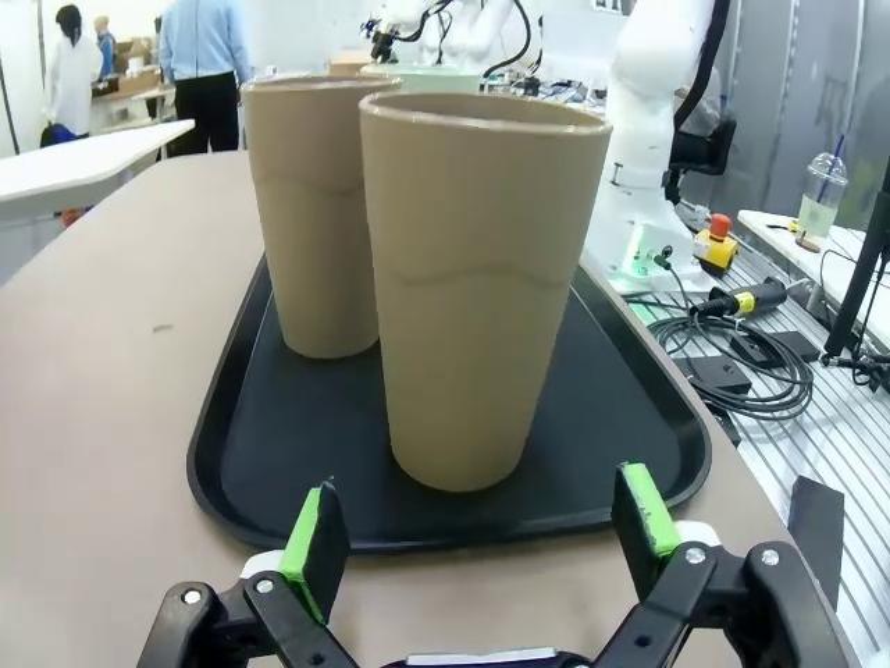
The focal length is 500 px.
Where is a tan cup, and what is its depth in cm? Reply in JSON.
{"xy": [480, 181], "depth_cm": 13.3}
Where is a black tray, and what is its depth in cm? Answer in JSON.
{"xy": [288, 420], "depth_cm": 25.3}
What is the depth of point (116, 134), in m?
1.16
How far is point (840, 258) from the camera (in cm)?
77.9
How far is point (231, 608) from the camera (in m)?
0.09
